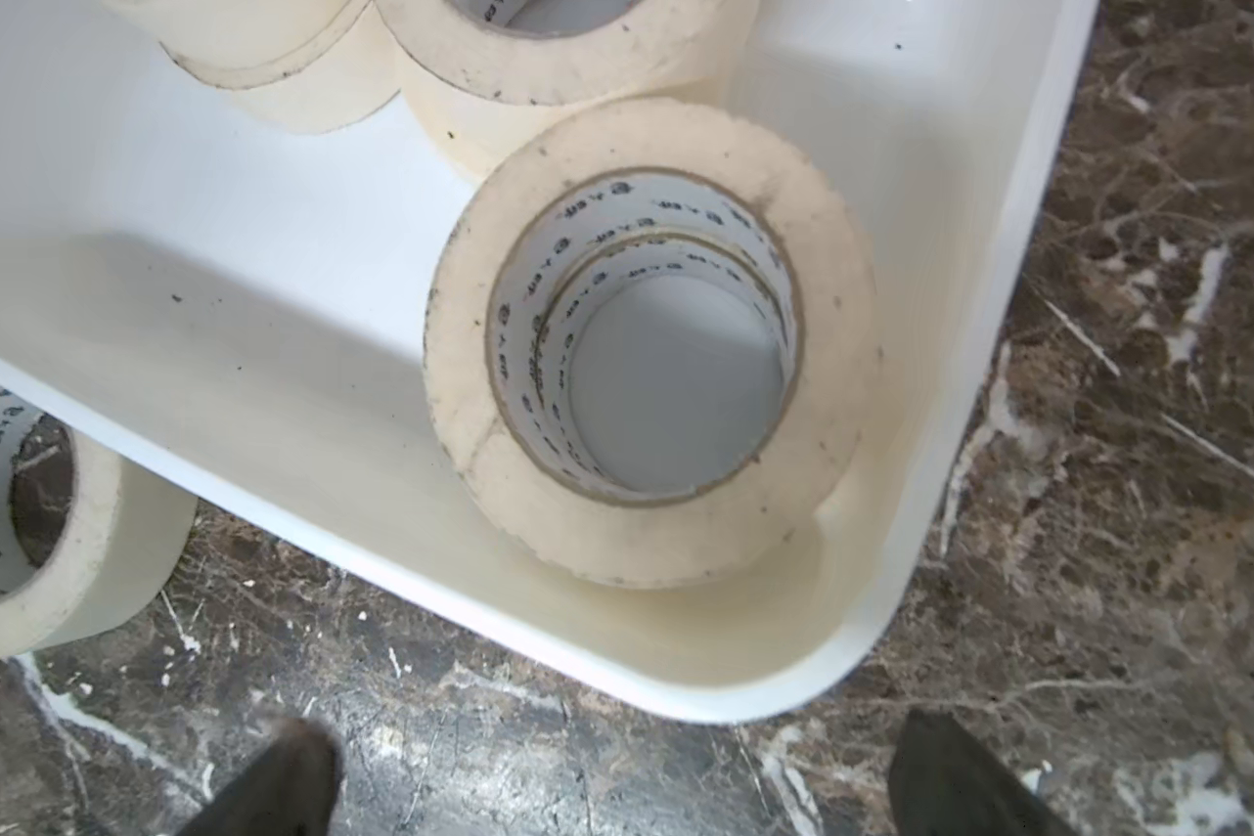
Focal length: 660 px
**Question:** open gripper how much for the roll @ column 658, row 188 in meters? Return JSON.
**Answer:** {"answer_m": 0.114}

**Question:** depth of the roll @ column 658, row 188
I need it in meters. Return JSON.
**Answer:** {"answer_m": 0.176}

